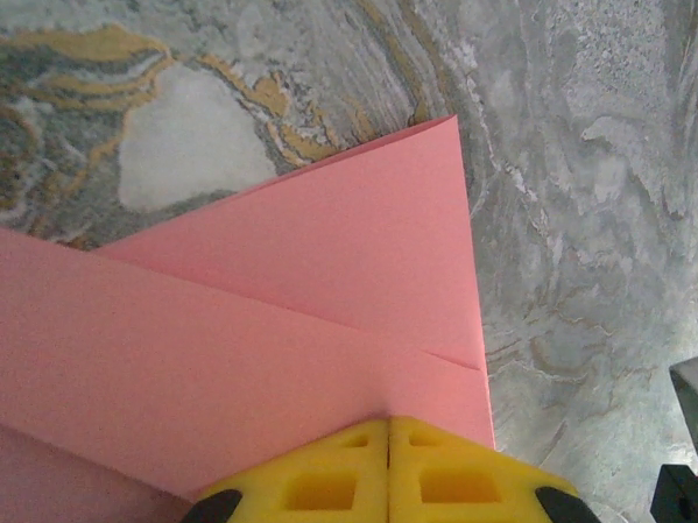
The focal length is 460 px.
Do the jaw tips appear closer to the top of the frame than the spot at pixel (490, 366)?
no

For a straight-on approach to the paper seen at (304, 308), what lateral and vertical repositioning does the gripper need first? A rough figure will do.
13 millimeters left, 35 millimeters up

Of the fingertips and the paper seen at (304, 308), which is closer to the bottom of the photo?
the fingertips

